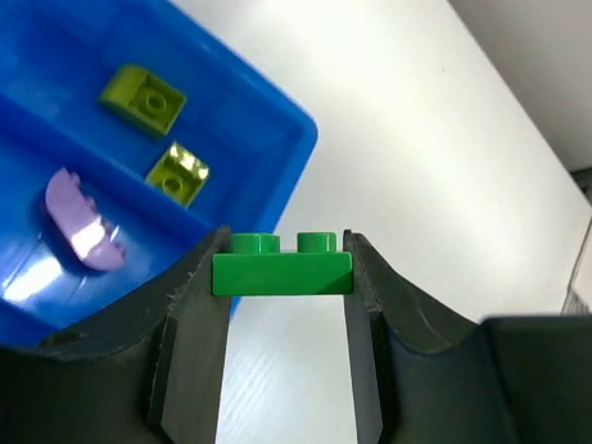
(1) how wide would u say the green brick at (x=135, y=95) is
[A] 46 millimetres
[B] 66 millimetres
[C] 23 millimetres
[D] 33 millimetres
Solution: A
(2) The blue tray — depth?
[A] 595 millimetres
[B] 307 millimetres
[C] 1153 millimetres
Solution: B
